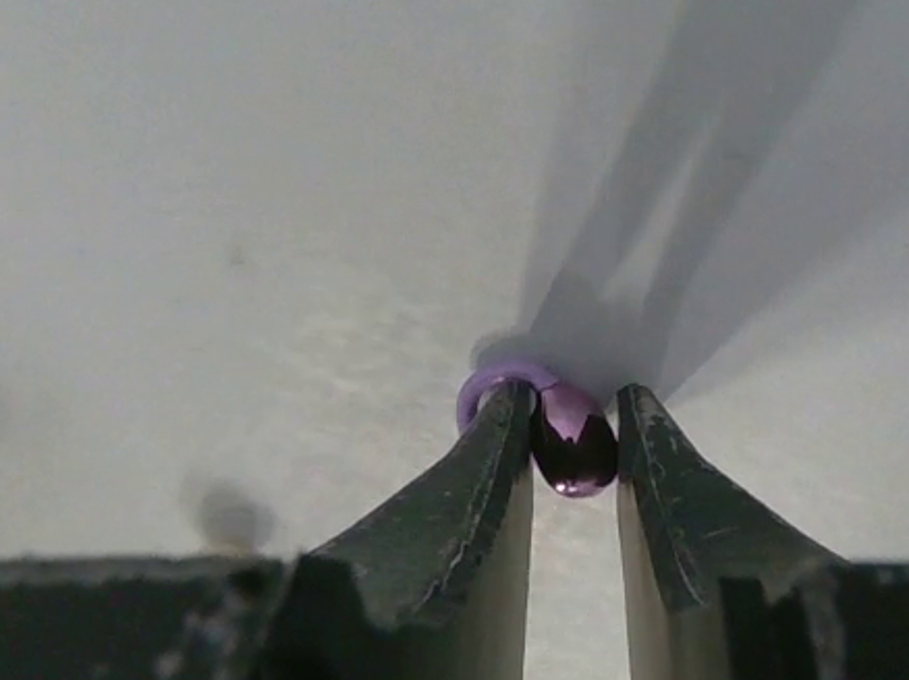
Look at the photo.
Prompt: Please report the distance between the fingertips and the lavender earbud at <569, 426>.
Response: 5 millimeters from the fingertips.

